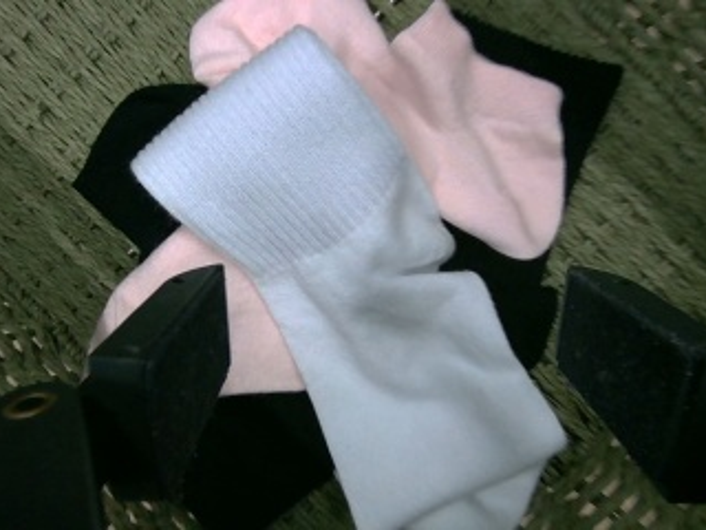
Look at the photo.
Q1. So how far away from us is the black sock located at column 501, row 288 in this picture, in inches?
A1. Roughly 7.2 in

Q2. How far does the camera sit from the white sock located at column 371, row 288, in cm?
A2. Roughly 16.3 cm

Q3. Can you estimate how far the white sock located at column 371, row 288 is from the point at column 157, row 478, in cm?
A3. Roughly 10.3 cm

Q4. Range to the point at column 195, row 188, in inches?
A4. Roughly 5.8 in

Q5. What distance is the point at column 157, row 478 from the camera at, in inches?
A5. Roughly 2.7 in

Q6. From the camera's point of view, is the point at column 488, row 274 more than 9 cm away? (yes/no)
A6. Yes

